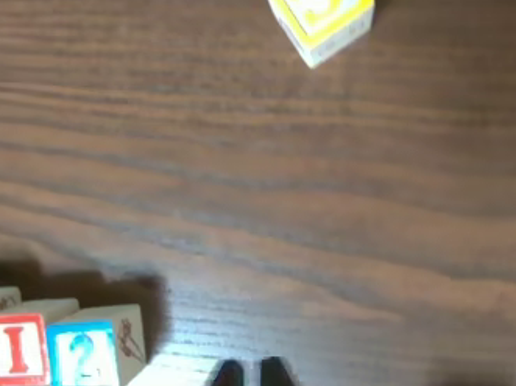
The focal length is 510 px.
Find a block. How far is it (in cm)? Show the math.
Pixel: (95, 338)
Opposite edges: (50, 354), (143, 345)
Size in the image = √((143 − 50)² + (354 − 345)²) = 93 px
True size ≈ 3.9 cm
Distance from the camera = focal length × true size ÷ size in the image = 510 × 3.9 ÷ 93 = 21.4 cm
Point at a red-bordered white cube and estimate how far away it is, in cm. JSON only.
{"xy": [16, 347], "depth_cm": 20.8}
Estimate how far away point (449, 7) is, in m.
0.20
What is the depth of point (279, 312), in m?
0.22
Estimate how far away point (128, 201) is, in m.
0.23
